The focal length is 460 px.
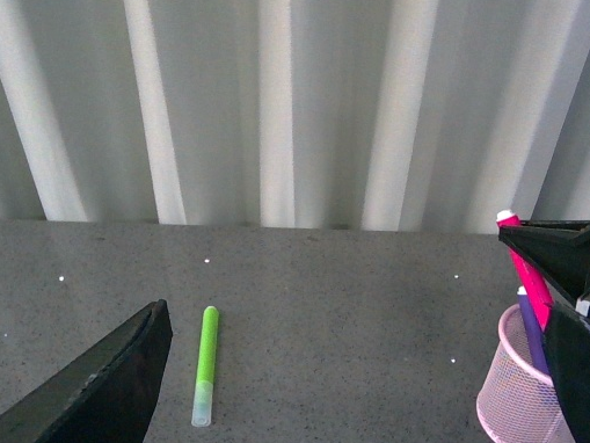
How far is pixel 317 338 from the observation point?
47.9 centimetres

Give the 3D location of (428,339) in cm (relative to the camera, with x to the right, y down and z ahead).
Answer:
(14.1, 12.4, 48.2)

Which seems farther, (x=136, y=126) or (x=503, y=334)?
(x=136, y=126)

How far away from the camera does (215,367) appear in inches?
17.40

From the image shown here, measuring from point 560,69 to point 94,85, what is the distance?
0.57 metres

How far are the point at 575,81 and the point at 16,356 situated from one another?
2.246 feet

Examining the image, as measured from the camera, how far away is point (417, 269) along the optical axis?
1.925ft

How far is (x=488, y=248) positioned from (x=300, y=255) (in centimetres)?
26.4

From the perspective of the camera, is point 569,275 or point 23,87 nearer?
point 569,275

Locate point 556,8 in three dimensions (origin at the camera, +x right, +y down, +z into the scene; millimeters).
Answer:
(293, -238, 505)

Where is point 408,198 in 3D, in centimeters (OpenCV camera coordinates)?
(15.8, -3.1, 63.9)

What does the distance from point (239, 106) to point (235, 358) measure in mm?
327

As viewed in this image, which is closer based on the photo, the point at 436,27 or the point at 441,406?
the point at 441,406

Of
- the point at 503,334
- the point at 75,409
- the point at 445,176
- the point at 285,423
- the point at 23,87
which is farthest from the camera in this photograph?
the point at 445,176

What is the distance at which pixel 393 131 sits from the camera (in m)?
0.58

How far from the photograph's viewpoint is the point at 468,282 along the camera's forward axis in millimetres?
568

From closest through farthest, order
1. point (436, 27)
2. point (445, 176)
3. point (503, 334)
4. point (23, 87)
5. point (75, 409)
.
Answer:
point (75, 409) → point (503, 334) → point (436, 27) → point (23, 87) → point (445, 176)

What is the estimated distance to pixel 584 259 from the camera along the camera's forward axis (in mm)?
262

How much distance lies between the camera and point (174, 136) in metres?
0.57

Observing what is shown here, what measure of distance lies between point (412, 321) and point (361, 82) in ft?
0.98

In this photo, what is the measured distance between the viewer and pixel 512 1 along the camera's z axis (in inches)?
20.84

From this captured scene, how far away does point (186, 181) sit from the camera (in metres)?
0.61

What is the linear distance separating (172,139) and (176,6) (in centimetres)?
15.1
